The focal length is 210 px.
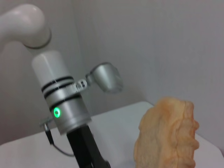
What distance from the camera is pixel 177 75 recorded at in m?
0.630

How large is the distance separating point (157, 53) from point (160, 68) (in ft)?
0.166

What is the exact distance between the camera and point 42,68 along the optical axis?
1.075 ft

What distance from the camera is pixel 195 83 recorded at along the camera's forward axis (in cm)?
57.7

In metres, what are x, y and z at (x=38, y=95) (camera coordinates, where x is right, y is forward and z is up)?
(-0.426, 1.201, -0.061)

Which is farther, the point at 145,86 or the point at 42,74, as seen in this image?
the point at 145,86

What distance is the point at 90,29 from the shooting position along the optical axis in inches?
41.58

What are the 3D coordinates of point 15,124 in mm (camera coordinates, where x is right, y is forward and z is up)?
(-582, 1261, -233)

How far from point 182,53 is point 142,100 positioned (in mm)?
311

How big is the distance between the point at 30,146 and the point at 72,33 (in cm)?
71.4

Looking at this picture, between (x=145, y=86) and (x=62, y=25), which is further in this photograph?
(x=62, y=25)

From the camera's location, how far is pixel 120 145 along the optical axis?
623mm

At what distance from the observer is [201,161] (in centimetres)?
53.1

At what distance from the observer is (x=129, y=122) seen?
2.413 feet

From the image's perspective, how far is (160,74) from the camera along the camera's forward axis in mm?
706

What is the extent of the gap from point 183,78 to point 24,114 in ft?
3.185

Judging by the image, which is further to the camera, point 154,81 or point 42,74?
point 154,81
